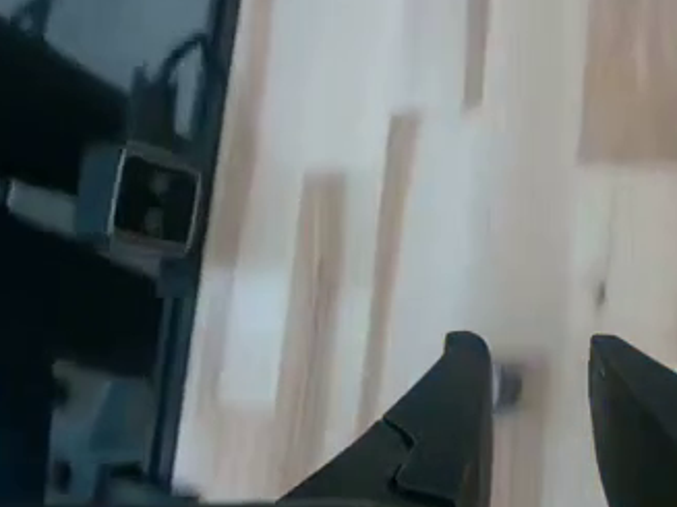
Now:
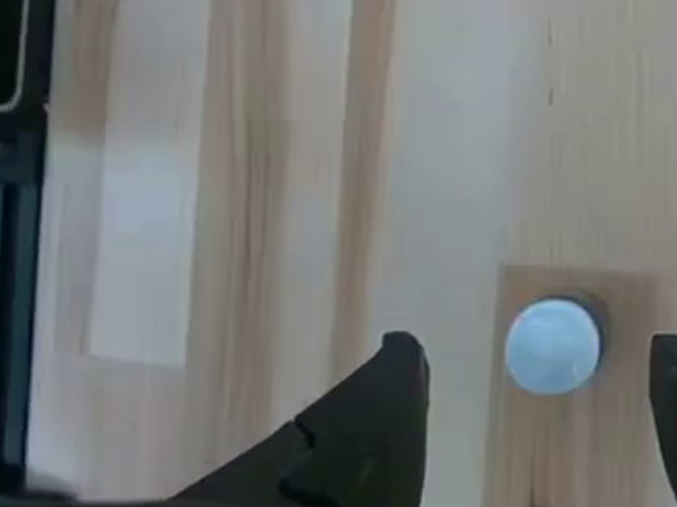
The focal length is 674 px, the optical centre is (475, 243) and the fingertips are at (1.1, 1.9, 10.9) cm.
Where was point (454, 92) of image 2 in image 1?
[437, 245]
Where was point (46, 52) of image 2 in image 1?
[205, 220]
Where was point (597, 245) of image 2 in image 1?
[514, 334]
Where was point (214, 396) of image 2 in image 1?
[290, 431]
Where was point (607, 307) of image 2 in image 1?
[519, 371]
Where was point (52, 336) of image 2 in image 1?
[196, 389]
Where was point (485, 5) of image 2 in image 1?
[456, 194]
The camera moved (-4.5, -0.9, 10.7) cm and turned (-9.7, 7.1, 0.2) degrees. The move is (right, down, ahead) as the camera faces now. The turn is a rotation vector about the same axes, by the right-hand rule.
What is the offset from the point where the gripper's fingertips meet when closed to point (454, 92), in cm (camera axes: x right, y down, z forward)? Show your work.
Match in image 1: (437, 245)
Lens distortion: small
Without the rotation = (437, 245) rotated by (9.7, -7.1, -0.2) degrees = (351, 129)
Shift in x = 351 - 454 = -103 px
Pixels from centre = 351 - 475 = -124 px
Depth = (focal length * move right - pixels from centre * move ahead) / shift = (674 * (-4.5) - (-124) * 10.7) / (-103) = (-3033 - (-1326.8)) / (-103) = -1706.2 / (-103) = 16.6 cm
Right of the camera = (x - centre x) * depth / focal length = (454 - 475) * 16.6 / 674 = -0.5 cm
Down from the camera = (y - centre y) * depth / focal length = (92 - 243) * 16.6 / 674 = -3.7 cm
From the fingertips = (right, down, depth) - fingertips = (-0.5, -3.7, 16.6) - (1.1, 1.9, 10.9) = (-1.6, -5.6, 5.7) cm
Would the fingertips close on that exact spot? no
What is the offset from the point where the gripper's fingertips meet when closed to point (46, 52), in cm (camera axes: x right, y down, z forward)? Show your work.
Match in image 1: (205, 220)
Lens distortion: too large to triangulate
Depth: about 19.5 cm
Right of the camera: about -12.6 cm
Down from the camera: about -5.6 cm
From the fingertips = (right, down, depth) - fingertips = (-12.6, -5.6, 19.5) - (1.1, 1.9, 10.9) = (-13.7, -7.5, 8.6) cm
Would the fingertips close on that exact spot? no
